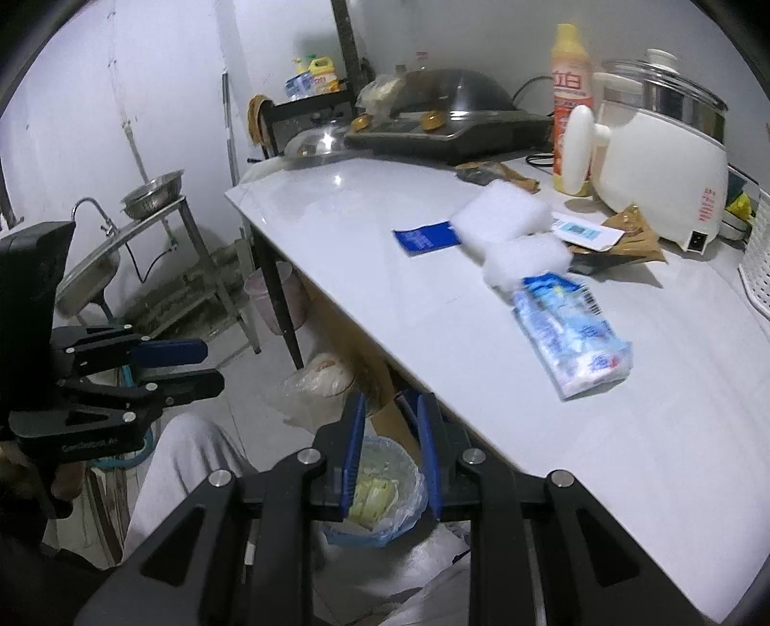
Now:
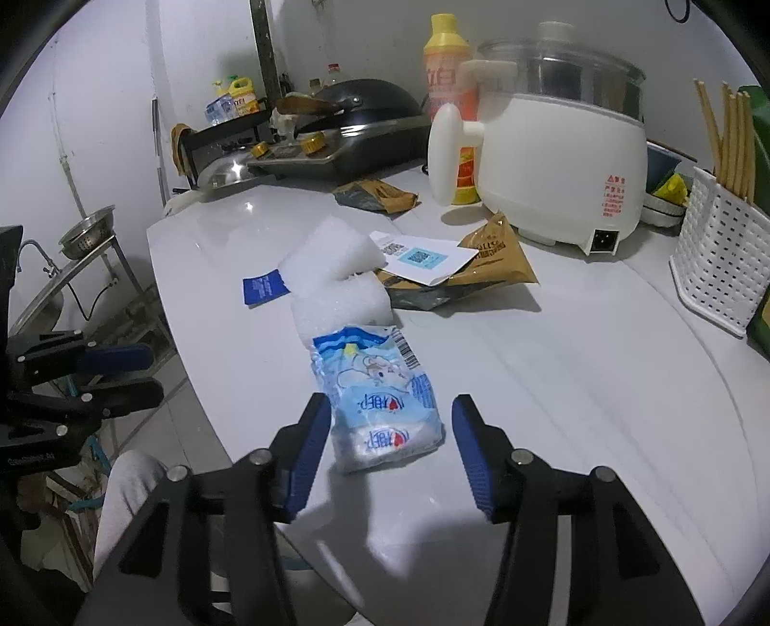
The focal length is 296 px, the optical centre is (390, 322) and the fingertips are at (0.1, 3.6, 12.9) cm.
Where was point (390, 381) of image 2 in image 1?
[594, 319]
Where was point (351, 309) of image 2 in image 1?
[546, 259]
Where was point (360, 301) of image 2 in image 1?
[552, 254]
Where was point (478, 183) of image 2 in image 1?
[600, 178]
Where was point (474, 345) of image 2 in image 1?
[627, 305]
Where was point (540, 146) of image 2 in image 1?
[658, 155]
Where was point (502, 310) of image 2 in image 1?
[638, 283]
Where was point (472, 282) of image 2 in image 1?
[625, 254]
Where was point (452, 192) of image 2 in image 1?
[580, 182]
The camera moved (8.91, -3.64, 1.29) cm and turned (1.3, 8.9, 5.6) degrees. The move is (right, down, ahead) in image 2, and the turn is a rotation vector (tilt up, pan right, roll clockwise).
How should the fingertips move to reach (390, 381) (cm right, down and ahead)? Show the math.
Same point in image 1: (594, 319)
Lens distortion: too large to triangulate
Estimated depth: about 13.8 cm
Right of the camera = (x - centre x) * depth / focal length = (390 - 390) * 13.8 / 296 = 0.0 cm
Down from the camera = (y - centre y) * depth / focal length = (381 - 322) * 13.8 / 296 = 2.8 cm
Offset = (right, down, depth) - fingertips = (0.0, 2.8, 13.8) - (0.1, 3.6, 12.9) = (-0.1, -0.8, 0.9) cm
Would closing now pinch that exact spot? maybe
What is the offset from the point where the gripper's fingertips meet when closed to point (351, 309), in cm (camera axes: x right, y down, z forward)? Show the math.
Same point in image 1: (546, 259)
Lens distortion: too large to triangulate
Estimated depth: about 16.3 cm
Right of the camera = (x - centre x) * depth / focal length = (351 - 390) * 16.3 / 296 = -2.1 cm
Down from the camera = (y - centre y) * depth / focal length = (309 - 322) * 16.3 / 296 = -0.7 cm
Offset = (right, down, depth) - fingertips = (-2.1, -0.7, 16.3) - (0.1, 3.6, 12.9) = (-2.2, -4.3, 3.4) cm
Would closing now pinch that exact spot? no
